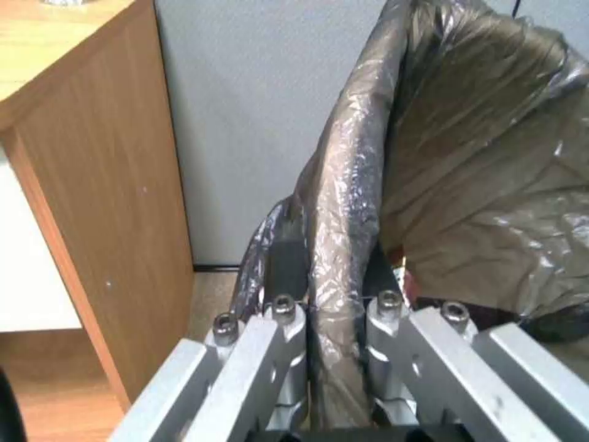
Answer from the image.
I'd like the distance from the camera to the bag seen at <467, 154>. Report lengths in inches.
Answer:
8.0 in
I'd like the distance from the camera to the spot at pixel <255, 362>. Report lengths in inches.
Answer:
3.0 in
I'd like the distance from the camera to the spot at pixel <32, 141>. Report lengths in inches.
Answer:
8.8 in
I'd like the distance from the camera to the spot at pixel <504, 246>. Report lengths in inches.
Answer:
8.7 in
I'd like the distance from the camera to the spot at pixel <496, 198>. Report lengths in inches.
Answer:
8.4 in
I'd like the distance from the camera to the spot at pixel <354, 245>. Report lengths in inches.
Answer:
4.3 in
